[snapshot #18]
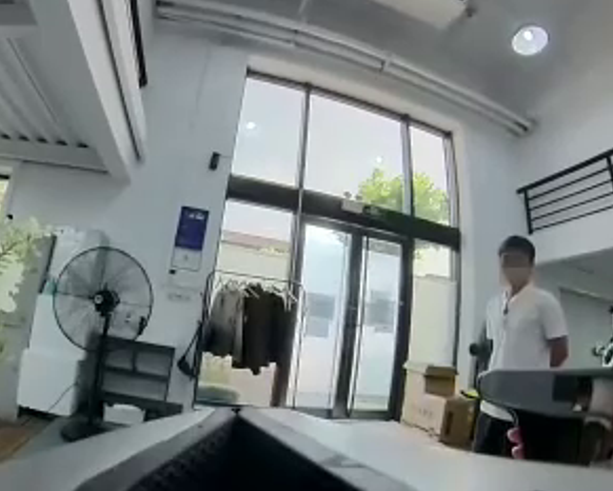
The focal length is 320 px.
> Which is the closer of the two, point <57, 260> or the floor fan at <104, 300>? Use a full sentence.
Looking at point <57, 260> and the floor fan at <104, 300>, what sits nearer the lens is the floor fan at <104, 300>.
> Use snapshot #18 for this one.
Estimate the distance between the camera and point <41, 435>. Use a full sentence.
Seen from the camera, point <41, 435> lies at a depth of 1.5 meters.
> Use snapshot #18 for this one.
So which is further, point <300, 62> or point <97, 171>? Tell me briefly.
For point <300, 62> versus point <97, 171>, the deeper object is point <300, 62>.
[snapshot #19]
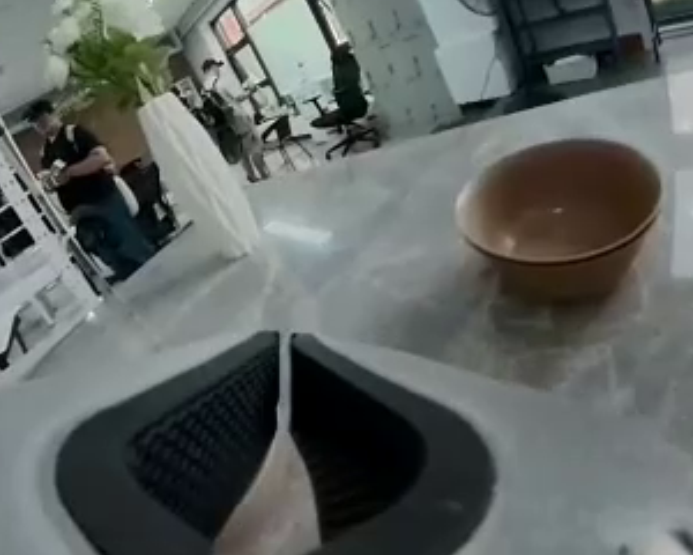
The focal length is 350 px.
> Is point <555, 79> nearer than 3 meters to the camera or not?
yes
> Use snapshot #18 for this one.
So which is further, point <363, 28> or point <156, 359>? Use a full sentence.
Out of point <363, 28> and point <156, 359>, the one further from the camera is point <363, 28>.
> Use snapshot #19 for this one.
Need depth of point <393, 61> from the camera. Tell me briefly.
Point <393, 61> has a depth from the camera of 2.8 meters.
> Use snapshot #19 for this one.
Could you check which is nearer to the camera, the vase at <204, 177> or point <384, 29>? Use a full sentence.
Looking at the vase at <204, 177> and point <384, 29>, what sits nearer the lens is the vase at <204, 177>.
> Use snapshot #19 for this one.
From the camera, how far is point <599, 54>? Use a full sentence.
Relative to the camera, point <599, 54> sits at a depth of 1.9 meters.
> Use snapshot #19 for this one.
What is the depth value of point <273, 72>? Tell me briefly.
Point <273, 72> sits 4.6 meters from the camera.
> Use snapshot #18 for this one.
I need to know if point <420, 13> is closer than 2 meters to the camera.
no
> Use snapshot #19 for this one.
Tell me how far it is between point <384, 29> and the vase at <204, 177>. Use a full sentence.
Taking depth into account, point <384, 29> and the vase at <204, 177> are 3.0 meters apart.
